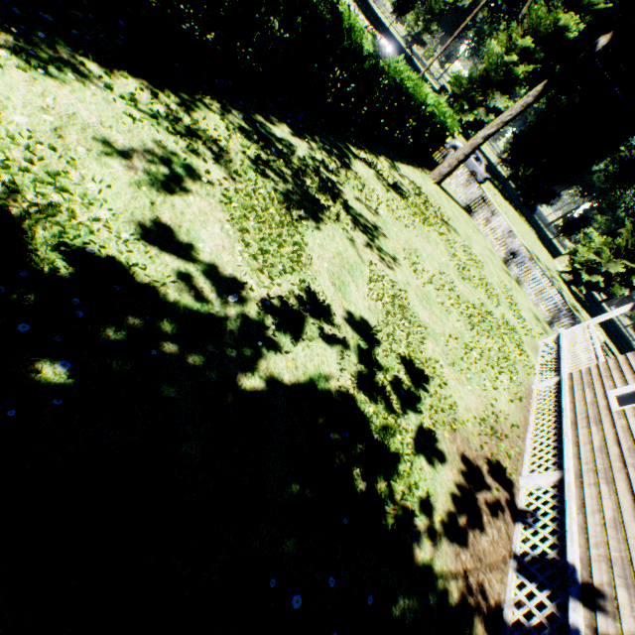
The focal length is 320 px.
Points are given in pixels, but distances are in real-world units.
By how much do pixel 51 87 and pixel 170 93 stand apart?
2094mm

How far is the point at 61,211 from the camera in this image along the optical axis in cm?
339

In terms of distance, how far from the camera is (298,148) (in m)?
8.16

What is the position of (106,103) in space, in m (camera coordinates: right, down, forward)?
(-3.08, -3.12, 4.63)

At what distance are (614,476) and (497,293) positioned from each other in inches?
388

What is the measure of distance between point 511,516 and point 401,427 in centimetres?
320

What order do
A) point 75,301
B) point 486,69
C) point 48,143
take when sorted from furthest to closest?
point 486,69
point 48,143
point 75,301

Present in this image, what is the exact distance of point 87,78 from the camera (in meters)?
4.63

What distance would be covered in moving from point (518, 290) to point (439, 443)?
15.5 m

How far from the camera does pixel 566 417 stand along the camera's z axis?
26.2ft

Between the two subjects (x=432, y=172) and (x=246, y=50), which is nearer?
(x=246, y=50)

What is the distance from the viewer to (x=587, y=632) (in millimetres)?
3895

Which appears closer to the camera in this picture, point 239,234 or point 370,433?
point 370,433

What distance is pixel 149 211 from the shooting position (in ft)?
13.7

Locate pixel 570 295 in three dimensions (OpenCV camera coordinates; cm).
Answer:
(2848, -252, 3581)

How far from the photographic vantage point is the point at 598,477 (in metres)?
5.89

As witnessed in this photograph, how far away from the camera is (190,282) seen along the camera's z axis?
4043 millimetres

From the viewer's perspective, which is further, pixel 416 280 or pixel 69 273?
pixel 416 280

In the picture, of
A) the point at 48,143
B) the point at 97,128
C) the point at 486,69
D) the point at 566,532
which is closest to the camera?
the point at 48,143

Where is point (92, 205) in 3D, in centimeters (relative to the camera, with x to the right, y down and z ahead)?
(-261, -130, 369)

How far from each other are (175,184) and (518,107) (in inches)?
661

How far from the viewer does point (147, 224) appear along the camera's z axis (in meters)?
4.05

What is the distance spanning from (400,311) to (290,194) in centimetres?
353
